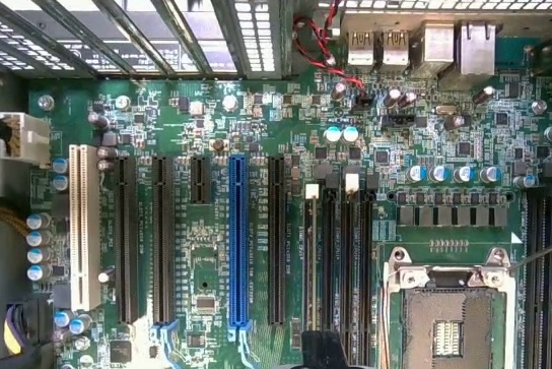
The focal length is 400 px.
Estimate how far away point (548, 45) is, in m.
0.208
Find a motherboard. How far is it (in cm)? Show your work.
Location: (249, 213)
Edges: (47, 257), (532, 220)
Span in the image = sqrt((532 - 47)**2 + (257 - 220)**2) = 486 px
Physical span ~ 26.9 cm
Depth = focal length * physical span / span in the image = 400 * 26.9 / 486 = 22.1 cm
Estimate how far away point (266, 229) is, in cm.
22.0
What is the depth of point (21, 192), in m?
0.215
